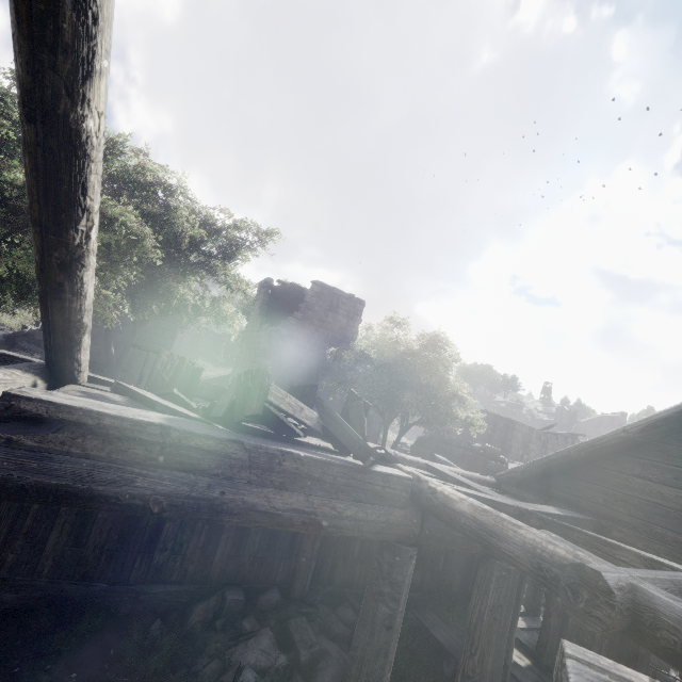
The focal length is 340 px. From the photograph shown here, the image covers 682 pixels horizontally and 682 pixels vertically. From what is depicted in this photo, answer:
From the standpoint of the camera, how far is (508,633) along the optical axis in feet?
17.2

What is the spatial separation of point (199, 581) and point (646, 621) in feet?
19.8

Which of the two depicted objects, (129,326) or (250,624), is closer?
(250,624)

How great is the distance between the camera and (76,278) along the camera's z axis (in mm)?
3168

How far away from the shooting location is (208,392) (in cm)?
499

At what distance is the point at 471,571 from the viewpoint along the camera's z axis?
847 cm

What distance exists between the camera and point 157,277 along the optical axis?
34.5ft

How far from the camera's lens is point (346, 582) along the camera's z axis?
700 centimetres

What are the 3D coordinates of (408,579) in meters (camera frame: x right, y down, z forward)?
(0.88, 3.10, 4.44)

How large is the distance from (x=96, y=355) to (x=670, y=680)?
2215cm

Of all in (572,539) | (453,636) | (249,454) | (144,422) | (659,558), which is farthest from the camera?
(453,636)

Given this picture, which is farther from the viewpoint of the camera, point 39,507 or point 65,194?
point 39,507

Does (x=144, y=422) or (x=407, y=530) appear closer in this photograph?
(x=144, y=422)

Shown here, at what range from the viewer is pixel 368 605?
4.41 m

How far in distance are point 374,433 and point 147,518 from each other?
841 inches

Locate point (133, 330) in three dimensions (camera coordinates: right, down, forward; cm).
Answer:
(-749, -37, 1233)

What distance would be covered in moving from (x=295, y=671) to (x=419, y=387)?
11698 millimetres

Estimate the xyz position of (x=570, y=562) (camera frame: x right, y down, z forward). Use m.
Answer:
(1.96, 1.89, 2.91)

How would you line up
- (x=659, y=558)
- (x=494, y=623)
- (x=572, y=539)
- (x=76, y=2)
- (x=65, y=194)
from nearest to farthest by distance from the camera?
(x=76, y=2)
(x=65, y=194)
(x=659, y=558)
(x=572, y=539)
(x=494, y=623)

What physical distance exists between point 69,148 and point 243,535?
19.9 feet

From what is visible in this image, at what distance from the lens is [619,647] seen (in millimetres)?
5824

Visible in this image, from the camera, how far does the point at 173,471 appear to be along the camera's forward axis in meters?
3.22

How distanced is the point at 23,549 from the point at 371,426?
21923 mm
